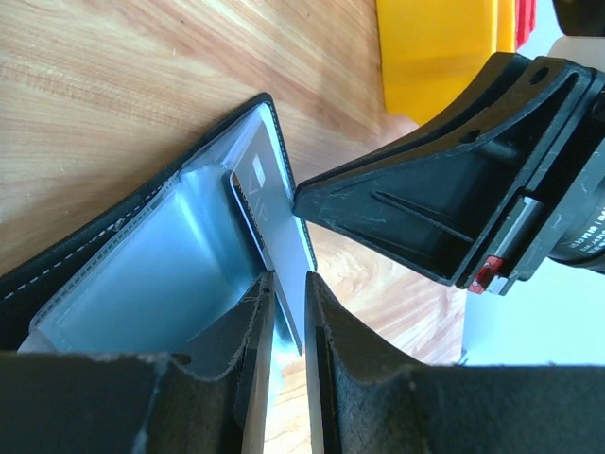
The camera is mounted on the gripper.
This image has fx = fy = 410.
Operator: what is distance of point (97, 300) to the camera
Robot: Roughly 10.9 cm from the viewpoint.
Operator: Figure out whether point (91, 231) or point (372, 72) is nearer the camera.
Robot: That would be point (91, 231).
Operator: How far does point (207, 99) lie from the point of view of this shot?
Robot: Approximately 15.9 cm.
